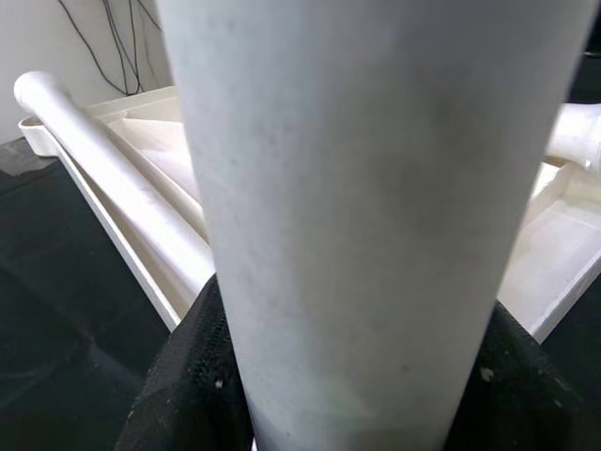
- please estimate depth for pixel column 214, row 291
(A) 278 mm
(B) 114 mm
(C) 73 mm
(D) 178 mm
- (C)
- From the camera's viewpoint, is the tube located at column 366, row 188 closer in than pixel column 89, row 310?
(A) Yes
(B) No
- (A)
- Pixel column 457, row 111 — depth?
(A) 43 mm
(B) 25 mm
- (A)
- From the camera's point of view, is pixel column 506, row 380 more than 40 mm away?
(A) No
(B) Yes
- (B)
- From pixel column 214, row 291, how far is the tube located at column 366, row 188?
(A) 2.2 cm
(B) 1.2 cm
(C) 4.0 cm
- (C)
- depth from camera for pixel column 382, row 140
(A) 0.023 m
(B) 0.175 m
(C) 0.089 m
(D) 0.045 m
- (D)
